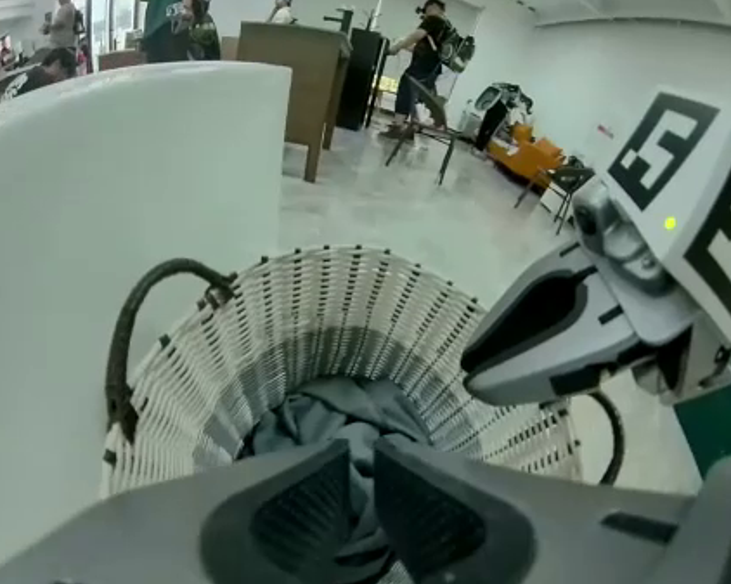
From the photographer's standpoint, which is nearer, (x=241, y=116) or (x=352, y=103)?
(x=241, y=116)

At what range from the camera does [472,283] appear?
3.596 ft

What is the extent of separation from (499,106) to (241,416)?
4.274m

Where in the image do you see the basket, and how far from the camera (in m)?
(329, 304), 0.352 m

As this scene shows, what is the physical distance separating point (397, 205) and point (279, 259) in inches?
50.19

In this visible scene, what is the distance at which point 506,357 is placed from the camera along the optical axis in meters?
0.138

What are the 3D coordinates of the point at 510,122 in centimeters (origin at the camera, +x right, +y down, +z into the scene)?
(206.9, -247.8, 316.1)

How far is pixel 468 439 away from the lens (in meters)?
0.316

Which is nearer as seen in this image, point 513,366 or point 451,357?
point 513,366

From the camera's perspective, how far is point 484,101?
3076 millimetres

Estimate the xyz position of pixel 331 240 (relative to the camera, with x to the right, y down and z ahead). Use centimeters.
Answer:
(-13.5, -20.9, 103.1)

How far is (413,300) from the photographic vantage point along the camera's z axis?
350 mm

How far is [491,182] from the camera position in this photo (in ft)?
8.311

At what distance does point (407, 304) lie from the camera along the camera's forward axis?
35.6 centimetres

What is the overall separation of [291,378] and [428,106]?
1899mm

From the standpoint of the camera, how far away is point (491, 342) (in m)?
0.168

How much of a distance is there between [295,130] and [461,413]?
4.453ft

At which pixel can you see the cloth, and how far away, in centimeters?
[329, 421], 36.0 centimeters

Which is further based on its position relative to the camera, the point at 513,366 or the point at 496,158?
the point at 496,158
